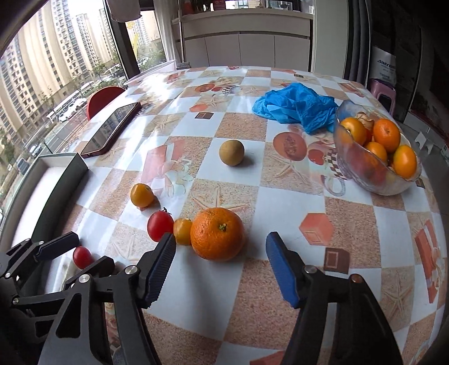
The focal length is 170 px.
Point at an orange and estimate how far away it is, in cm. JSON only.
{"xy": [217, 232], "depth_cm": 10.3}
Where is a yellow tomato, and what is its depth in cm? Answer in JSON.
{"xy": [181, 227], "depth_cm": 12.4}
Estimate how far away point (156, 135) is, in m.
0.231
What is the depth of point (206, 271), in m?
0.118
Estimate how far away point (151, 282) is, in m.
0.070
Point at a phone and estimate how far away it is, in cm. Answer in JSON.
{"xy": [100, 143], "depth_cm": 23.8}
